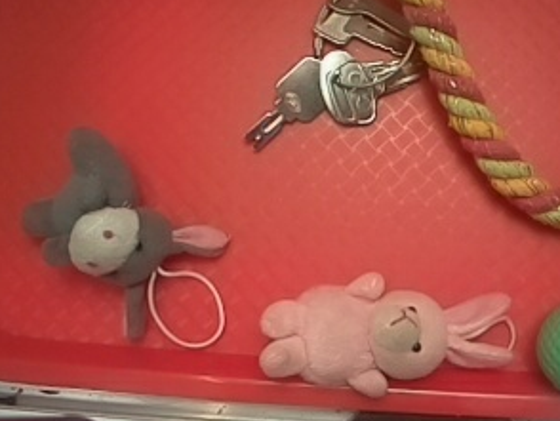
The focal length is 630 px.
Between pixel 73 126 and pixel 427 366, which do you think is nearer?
pixel 427 366

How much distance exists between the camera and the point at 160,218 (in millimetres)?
285

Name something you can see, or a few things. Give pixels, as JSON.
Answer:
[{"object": "rope", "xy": [492, 128]}]

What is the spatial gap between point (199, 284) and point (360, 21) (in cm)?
14.5

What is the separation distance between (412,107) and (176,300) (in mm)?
142

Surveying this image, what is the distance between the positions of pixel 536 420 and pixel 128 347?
7.38 inches

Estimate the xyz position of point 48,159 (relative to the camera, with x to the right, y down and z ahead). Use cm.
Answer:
(-11.3, -2.5, 31.6)

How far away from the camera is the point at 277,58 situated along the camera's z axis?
0.304 m

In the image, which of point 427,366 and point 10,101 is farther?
point 10,101

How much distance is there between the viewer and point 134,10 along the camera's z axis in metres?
0.318

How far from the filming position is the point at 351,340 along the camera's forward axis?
0.845 feet

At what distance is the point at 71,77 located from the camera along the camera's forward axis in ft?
1.047

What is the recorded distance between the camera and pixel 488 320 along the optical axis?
26.5cm

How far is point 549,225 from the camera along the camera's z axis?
0.276m

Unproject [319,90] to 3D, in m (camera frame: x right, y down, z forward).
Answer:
(0.018, -0.056, 0.295)

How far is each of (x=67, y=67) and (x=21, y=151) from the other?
0.047m

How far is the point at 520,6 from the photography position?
11.42 inches
